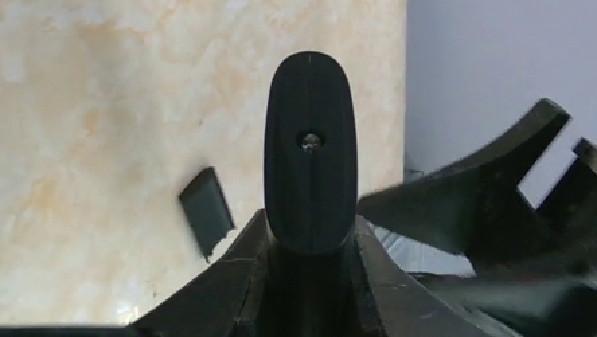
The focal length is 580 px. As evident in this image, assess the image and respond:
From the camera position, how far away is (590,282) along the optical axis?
0.745 ft

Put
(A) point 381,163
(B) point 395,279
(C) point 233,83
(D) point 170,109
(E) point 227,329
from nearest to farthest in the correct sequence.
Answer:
(E) point 227,329 → (B) point 395,279 → (D) point 170,109 → (C) point 233,83 → (A) point 381,163

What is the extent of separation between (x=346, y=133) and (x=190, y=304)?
0.119 ft

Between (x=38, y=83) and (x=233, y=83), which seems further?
(x=233, y=83)

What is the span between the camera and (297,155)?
0.092 m

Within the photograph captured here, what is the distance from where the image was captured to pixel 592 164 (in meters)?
0.284

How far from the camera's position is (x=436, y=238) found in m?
0.326

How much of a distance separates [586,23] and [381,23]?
0.258 m

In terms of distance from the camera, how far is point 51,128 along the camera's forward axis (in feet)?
1.008

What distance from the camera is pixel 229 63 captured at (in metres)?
0.432

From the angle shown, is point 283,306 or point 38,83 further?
point 38,83

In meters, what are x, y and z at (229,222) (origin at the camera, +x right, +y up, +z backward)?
(-0.053, -0.041, -0.452)

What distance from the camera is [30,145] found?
0.297 metres

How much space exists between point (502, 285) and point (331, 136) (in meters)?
0.167

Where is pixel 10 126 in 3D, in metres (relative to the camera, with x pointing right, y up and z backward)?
(-0.142, 0.021, -0.287)

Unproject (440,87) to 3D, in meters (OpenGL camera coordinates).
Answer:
(0.200, 0.114, -0.816)

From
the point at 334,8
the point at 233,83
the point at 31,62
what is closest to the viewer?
the point at 31,62

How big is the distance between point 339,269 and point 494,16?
73.3 centimetres

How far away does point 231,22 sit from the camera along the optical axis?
1.402ft

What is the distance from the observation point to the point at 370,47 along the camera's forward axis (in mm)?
659

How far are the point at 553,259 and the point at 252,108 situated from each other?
0.284 m

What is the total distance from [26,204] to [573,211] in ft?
0.901

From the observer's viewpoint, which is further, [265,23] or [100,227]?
[265,23]
